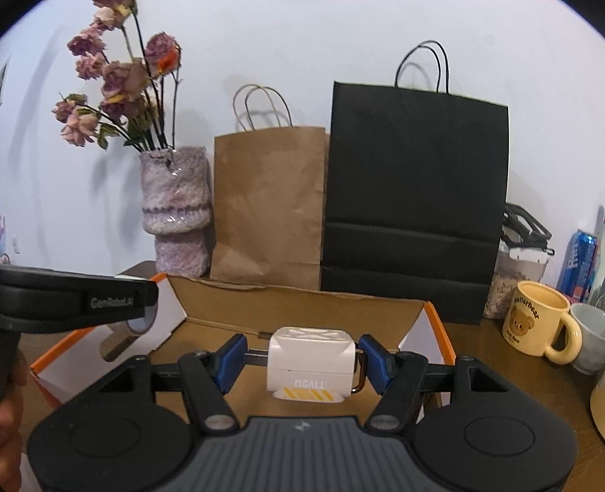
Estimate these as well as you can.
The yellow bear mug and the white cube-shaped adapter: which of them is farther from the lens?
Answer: the yellow bear mug
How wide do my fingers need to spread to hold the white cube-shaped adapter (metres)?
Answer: roughly 0.040 m
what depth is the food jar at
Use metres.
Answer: roughly 0.338 m
